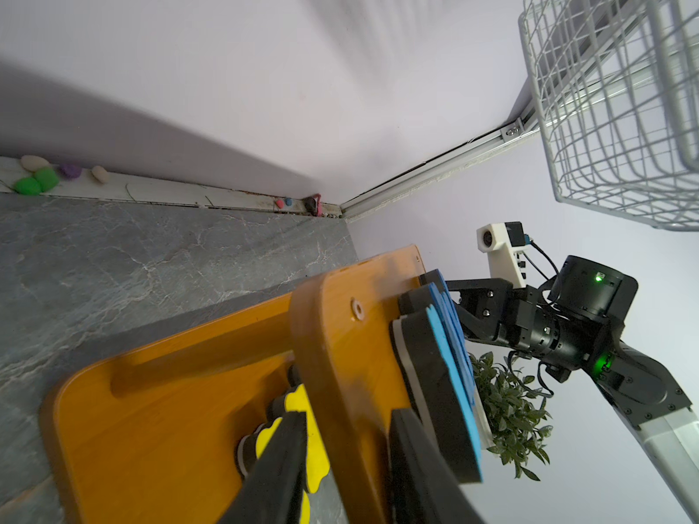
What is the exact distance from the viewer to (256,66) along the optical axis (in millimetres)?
184

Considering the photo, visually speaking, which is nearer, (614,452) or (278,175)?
(278,175)

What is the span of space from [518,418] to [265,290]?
43.8 centimetres

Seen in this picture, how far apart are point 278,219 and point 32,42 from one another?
25.4 centimetres

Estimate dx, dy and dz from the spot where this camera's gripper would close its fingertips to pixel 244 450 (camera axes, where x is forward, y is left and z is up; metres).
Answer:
(0.101, 0.068, -0.069)

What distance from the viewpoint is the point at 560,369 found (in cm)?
35.4

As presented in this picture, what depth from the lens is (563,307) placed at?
1.114 ft

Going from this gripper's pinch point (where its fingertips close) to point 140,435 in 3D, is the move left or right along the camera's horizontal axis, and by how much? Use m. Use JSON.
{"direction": "left", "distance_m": 0.105}

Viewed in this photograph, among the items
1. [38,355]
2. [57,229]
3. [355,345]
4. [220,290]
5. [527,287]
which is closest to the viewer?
[355,345]

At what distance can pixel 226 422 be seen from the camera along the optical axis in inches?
7.74

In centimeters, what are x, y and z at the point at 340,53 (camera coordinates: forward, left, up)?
(20.6, 0.7, 13.8)

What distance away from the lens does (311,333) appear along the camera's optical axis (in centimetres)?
8.0

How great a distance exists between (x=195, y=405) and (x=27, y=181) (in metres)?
0.148

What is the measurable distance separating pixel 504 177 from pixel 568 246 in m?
0.175

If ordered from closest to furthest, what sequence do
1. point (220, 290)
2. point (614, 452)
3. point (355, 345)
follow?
point (355, 345), point (220, 290), point (614, 452)

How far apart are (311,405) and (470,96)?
41.1 cm

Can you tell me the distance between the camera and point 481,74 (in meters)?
0.331

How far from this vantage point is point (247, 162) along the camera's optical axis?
290 mm

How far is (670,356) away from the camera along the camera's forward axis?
0.557 meters

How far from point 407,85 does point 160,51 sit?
21.6cm

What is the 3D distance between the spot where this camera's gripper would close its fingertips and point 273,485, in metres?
0.036

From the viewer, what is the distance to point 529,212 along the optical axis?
59.7 centimetres

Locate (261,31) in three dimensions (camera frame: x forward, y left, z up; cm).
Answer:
(16.2, 5.0, 12.1)

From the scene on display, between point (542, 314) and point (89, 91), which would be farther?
point (542, 314)

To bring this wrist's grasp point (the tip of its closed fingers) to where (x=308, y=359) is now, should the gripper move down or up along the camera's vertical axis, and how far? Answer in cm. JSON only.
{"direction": "up", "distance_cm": 2.5}

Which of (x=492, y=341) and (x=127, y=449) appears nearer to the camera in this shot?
(x=127, y=449)

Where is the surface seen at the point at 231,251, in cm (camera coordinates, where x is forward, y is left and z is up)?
(26.8, 10.9, 0.9)
